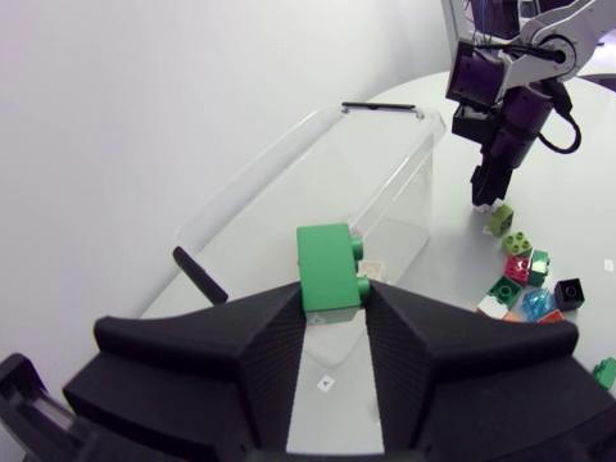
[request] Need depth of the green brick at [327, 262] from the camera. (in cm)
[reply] around 10.4 cm
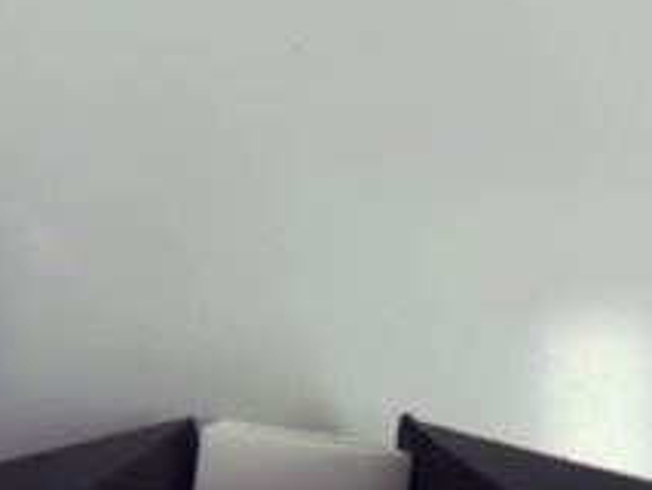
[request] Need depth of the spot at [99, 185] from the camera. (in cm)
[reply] around 13.6 cm
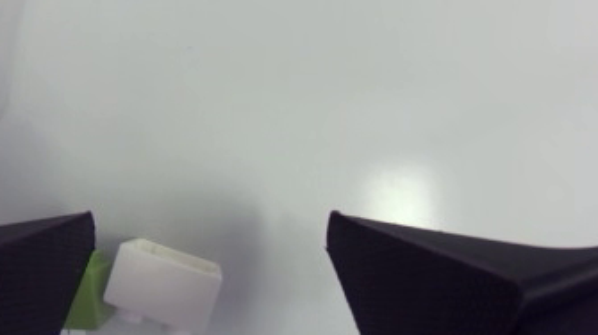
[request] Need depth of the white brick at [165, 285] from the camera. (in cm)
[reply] around 11.0 cm
